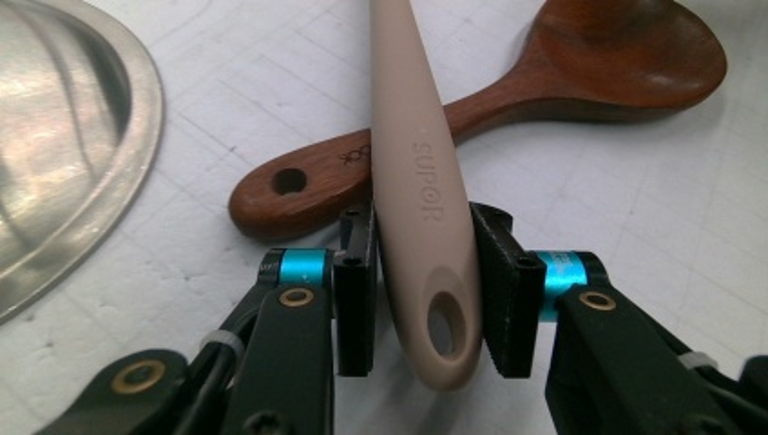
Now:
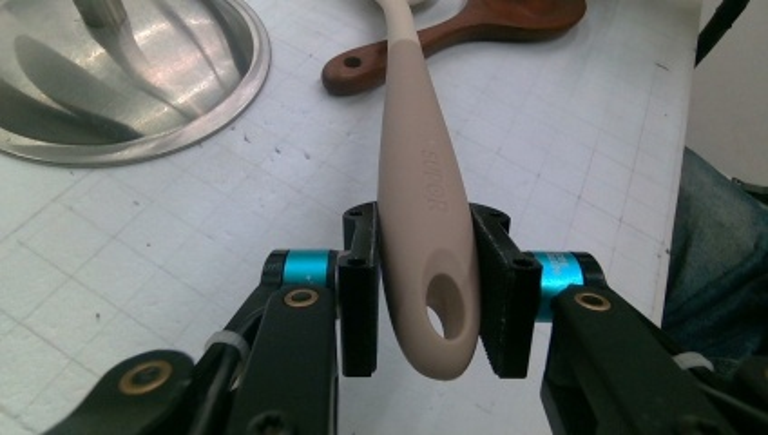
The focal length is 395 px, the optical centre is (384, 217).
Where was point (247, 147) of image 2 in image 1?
[43, 368]
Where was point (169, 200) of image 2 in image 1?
out of view
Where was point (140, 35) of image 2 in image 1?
out of view
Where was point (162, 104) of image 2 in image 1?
out of view
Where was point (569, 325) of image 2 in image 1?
on the gripper
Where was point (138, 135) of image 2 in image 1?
out of view
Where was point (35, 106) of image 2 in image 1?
out of view
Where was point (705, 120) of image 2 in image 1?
out of view
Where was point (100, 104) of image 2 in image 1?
out of view
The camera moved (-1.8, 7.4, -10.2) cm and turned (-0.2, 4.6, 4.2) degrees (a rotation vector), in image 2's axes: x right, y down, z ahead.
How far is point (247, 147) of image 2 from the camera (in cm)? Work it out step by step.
Same point in image 1: (43, 368)
Lens distortion: small
With the camera's turn undone = (43, 368) rotated by (0.2, -4.6, -4.2) degrees = (-3, 406)
Shift in y = 406 - 147 = 259 px
Pixels from centre = 406 - 217 = 189 px
Depth = (focal length · move down - pixels from centre · move ahead) / shift = (395 · 7.4 - 189 · (-10.2)) / 259 = (2923 - (-1927.8)) / 259 = 4850.8 / 259 = 18.7 cm
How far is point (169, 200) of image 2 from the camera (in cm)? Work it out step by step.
Same point in image 1: out of view, so can't triangulate
Depth by eye ≈ 16.7 cm
